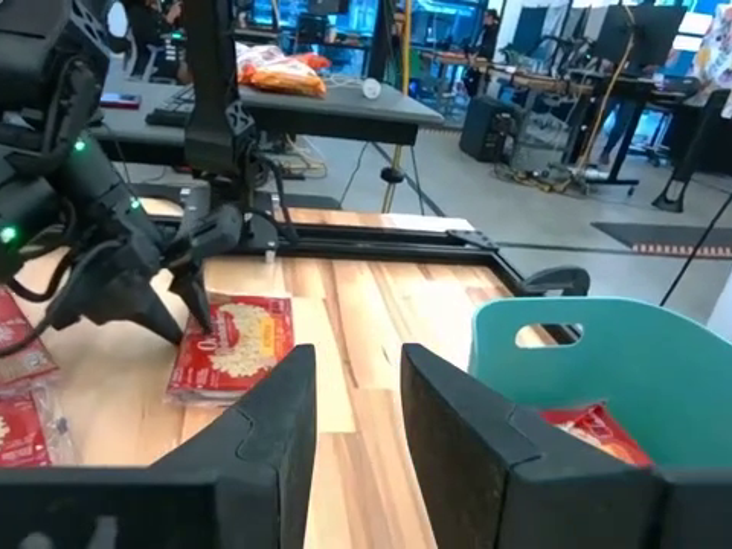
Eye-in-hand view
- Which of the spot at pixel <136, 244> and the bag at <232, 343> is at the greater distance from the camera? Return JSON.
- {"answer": "bag at <232, 343>"}
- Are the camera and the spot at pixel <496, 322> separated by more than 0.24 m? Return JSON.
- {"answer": true}
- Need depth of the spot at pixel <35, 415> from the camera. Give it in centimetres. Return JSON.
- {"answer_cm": 32.9}
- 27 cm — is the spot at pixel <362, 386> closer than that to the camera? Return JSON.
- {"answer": false}
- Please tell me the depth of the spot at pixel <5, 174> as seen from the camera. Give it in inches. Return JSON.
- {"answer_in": 11.6}
